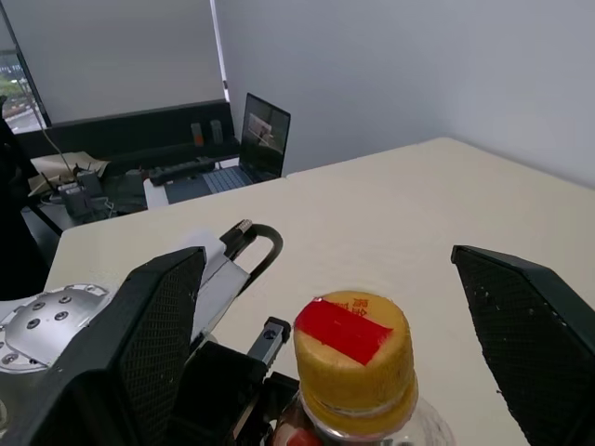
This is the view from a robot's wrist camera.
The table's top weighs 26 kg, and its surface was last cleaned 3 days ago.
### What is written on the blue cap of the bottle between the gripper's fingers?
The bottle's cap is yellow-orange, not blue.

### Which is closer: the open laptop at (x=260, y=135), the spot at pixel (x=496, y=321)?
The spot at pixel (x=496, y=321)

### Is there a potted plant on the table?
No, there isn't.

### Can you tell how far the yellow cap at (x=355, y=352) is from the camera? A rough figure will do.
Roughly 77 mm

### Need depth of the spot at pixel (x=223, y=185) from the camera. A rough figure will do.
Roughly 978 mm

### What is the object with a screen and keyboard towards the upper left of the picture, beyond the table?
It is an open laptop.

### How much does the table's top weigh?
26 kg

